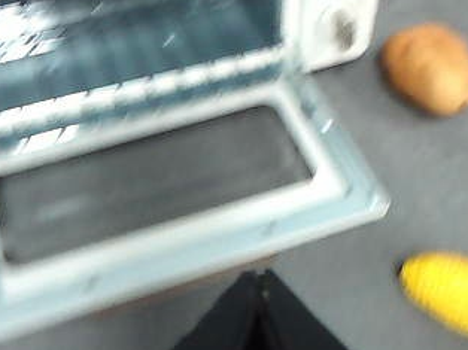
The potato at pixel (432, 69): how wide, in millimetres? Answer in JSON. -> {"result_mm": 67}
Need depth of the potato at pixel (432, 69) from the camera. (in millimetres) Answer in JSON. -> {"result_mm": 528}
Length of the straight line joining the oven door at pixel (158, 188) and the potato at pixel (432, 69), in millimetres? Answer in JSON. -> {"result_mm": 233}
